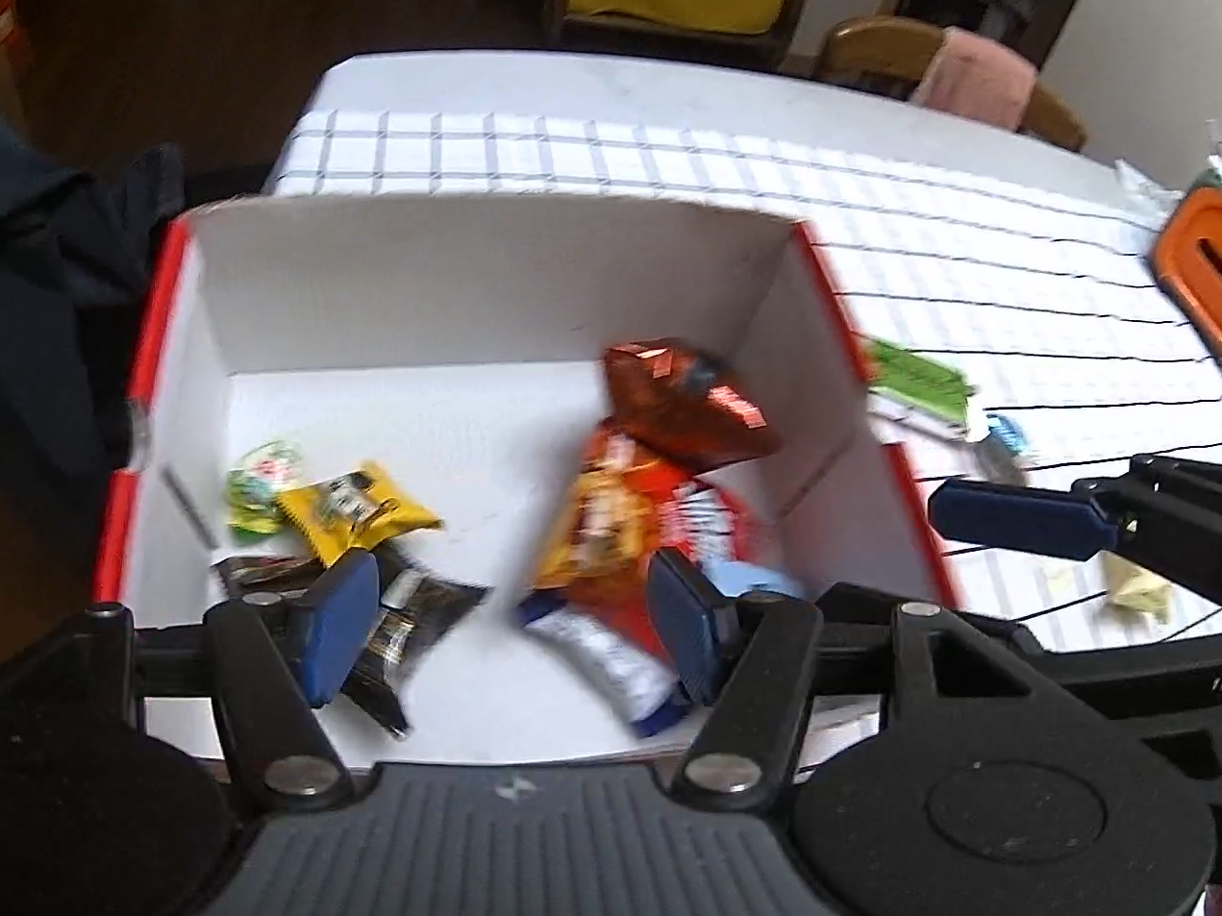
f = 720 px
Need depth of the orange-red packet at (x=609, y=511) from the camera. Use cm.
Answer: ~27.0 centimeters
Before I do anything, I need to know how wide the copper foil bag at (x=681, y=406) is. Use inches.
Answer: ~1.9 inches
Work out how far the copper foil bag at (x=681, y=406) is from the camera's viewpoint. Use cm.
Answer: ~29.1 centimeters
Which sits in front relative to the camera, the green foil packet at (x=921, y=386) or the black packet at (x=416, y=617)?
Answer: The black packet
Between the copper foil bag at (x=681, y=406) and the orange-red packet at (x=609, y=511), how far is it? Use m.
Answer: ~0.055 meters
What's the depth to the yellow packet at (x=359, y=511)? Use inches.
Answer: ~11.2 inches
